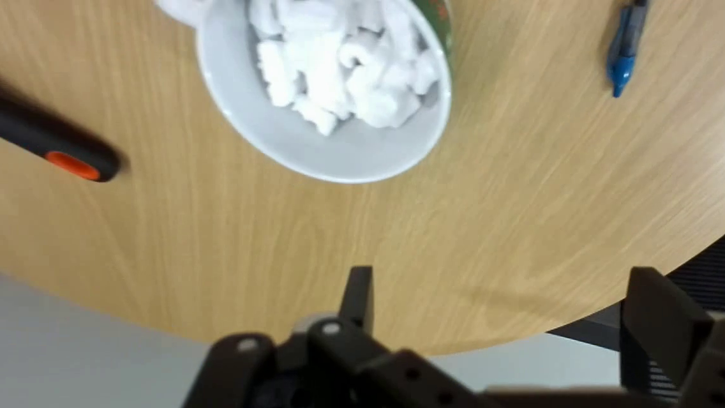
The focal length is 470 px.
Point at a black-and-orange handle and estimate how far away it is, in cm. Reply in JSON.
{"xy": [56, 142], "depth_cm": 36.2}
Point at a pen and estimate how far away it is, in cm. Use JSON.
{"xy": [627, 51], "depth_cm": 26.9}
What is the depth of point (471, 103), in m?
0.316
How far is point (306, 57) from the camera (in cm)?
25.4
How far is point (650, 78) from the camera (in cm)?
28.7
